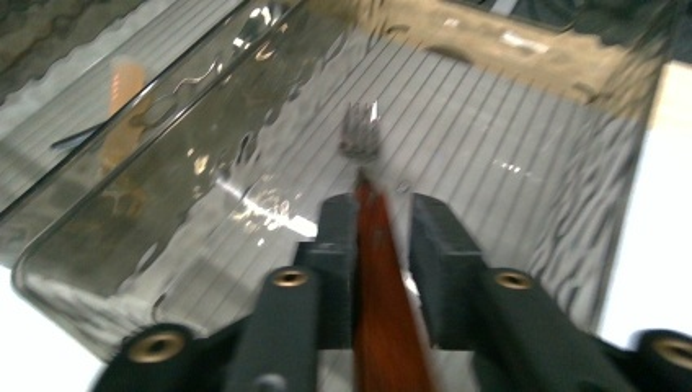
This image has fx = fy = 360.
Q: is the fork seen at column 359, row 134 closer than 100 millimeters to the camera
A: nope
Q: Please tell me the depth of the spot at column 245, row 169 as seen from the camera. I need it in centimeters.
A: 21.0 centimeters
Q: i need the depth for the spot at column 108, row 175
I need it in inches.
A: 5.6 inches
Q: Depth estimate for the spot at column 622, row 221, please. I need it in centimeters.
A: 10.6 centimeters
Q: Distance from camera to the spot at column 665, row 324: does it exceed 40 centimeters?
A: nope
